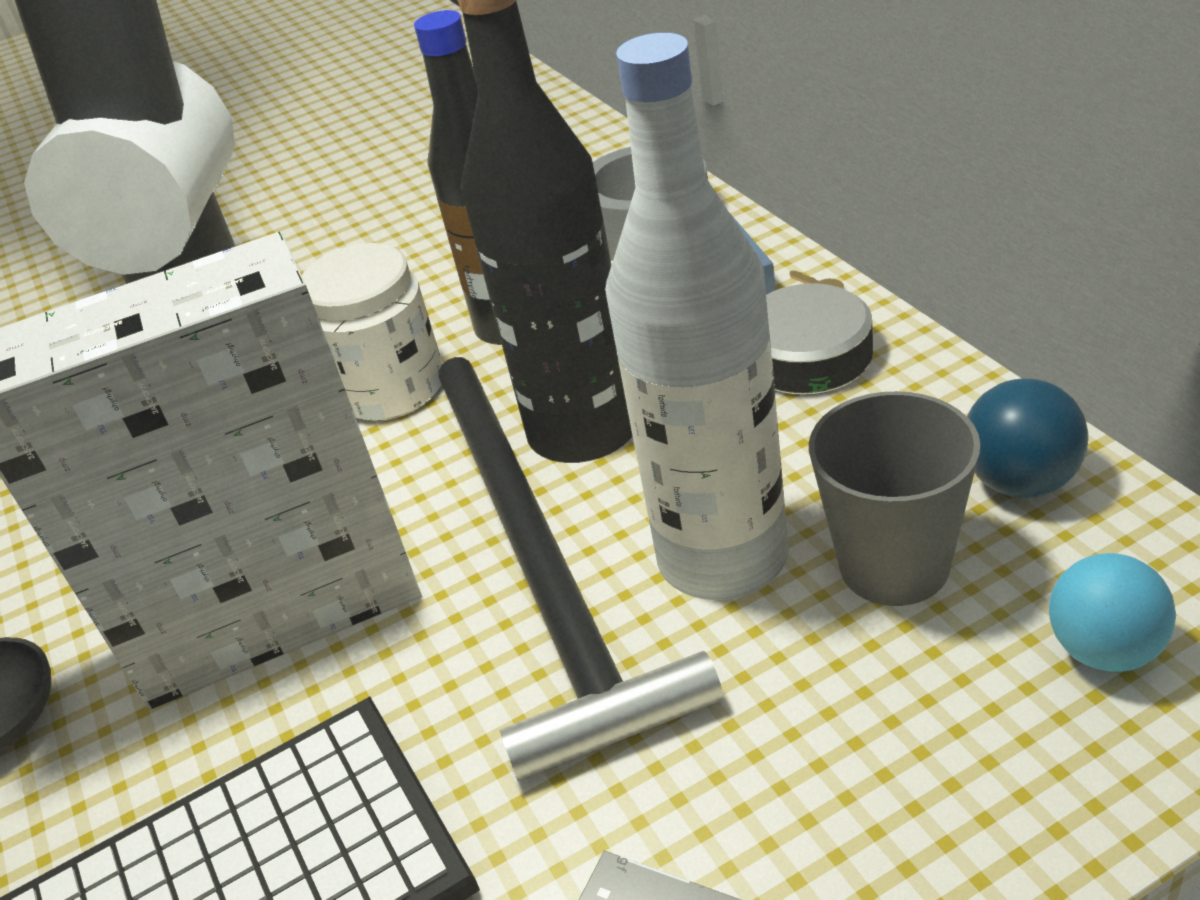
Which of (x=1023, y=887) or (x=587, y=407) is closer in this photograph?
(x=1023, y=887)

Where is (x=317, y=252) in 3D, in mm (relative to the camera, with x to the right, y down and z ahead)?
(-240, -168, 1053)

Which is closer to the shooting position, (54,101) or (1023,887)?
(1023,887)

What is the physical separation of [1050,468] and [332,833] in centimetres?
41.4

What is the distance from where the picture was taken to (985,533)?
689mm

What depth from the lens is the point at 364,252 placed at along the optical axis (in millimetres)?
836

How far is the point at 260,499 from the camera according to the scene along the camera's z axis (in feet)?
2.097

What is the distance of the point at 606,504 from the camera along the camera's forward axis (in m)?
0.757

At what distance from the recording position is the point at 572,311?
28.27 inches

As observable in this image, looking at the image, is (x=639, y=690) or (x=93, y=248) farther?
(x=93, y=248)

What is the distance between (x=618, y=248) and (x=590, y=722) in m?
0.229

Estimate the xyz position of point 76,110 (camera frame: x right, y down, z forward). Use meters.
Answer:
(-0.341, -0.221, 0.807)

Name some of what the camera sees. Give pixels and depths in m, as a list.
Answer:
- cup [894, 463]: 0.676 m
- hammer [566, 614]: 0.659 m

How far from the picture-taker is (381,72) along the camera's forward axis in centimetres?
132.8

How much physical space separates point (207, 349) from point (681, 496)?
0.243 m

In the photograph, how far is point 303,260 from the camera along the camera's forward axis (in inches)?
41.19

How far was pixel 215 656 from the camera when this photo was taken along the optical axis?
26.99 inches

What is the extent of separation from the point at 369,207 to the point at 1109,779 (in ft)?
2.563
